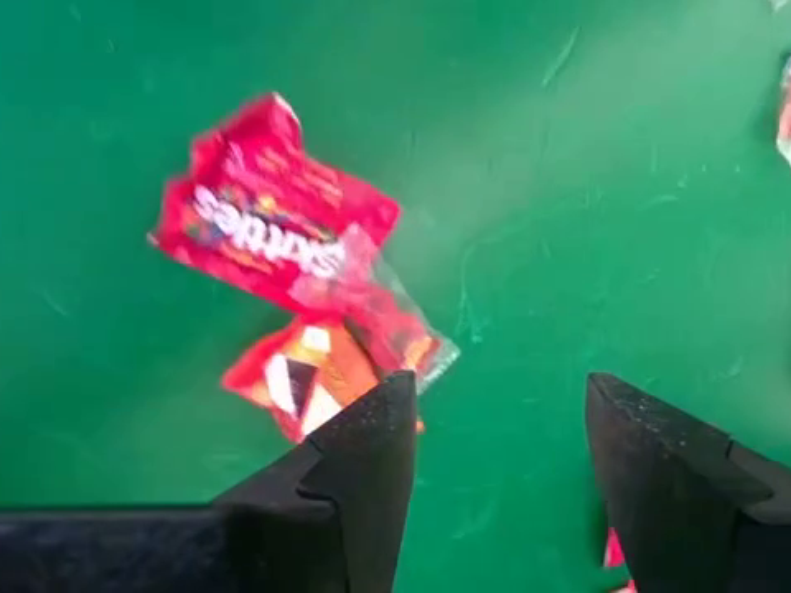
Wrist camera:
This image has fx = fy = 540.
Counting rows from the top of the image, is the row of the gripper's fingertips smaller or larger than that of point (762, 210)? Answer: larger
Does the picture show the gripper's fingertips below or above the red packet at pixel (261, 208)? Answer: below
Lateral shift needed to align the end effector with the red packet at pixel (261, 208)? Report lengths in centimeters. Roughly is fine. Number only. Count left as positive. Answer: +8
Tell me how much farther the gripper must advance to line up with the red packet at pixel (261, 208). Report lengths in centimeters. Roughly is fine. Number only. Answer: 10
